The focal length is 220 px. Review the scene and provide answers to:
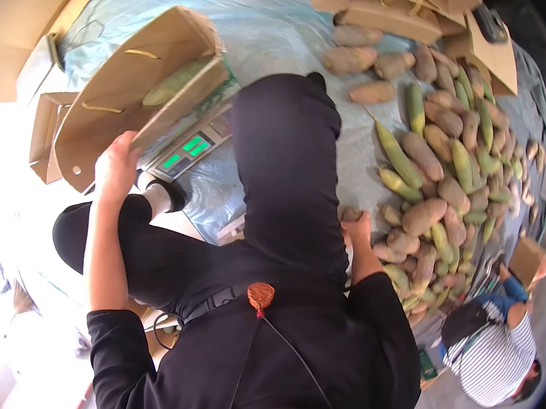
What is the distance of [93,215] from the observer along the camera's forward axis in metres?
0.253

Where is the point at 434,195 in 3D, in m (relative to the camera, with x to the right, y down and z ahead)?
(0.527, -0.029, 0.588)

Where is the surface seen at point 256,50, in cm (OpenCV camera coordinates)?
(-3.6, -45.3, 54.3)

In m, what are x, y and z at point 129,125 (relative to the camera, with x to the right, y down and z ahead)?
(-0.393, -0.223, 0.501)

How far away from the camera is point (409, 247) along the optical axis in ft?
2.134

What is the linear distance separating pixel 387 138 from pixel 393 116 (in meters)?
0.094

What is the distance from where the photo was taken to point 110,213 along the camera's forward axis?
0.255m

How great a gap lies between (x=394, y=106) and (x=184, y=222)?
0.823 metres

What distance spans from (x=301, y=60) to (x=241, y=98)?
1.515 ft

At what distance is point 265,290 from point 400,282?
66.5 cm

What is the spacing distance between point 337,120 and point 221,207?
1.785 ft

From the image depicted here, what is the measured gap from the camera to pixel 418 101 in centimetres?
53.4

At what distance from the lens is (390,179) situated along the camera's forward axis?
24.23 inches

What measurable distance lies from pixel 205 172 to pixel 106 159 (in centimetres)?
40.4

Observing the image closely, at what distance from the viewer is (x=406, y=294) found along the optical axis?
72.9 centimetres

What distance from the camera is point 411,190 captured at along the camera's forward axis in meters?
0.594

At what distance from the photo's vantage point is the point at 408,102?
0.558 m

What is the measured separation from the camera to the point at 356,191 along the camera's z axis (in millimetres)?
680
